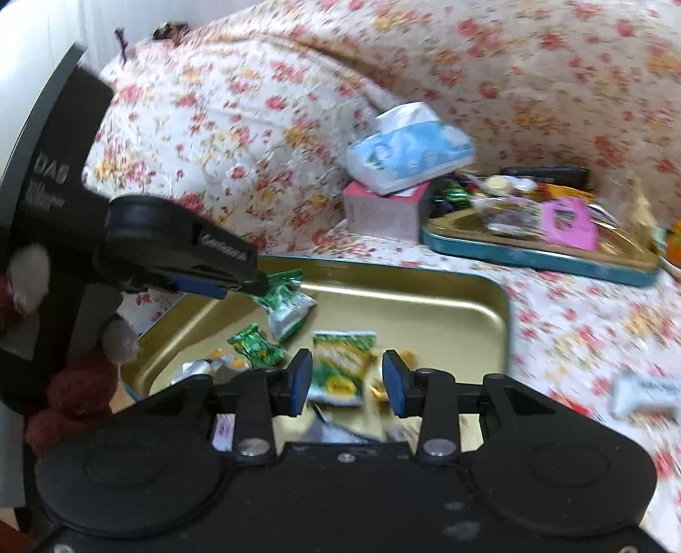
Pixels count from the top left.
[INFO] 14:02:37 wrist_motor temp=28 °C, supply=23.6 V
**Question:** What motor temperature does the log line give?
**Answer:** The log line gives a wrist motor temperature of 28 °C.

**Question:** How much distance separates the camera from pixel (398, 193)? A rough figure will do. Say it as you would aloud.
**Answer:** fourteen inches

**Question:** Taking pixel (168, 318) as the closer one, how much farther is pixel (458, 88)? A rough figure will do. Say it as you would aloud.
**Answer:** three inches

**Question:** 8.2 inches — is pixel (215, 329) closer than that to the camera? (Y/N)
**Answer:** N

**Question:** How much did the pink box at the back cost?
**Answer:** Can't tell from the photo

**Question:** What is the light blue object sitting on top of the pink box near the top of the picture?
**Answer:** A pack of tissues

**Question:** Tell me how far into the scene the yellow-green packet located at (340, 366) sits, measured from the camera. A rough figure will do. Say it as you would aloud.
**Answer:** nine inches

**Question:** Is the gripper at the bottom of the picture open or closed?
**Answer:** Open

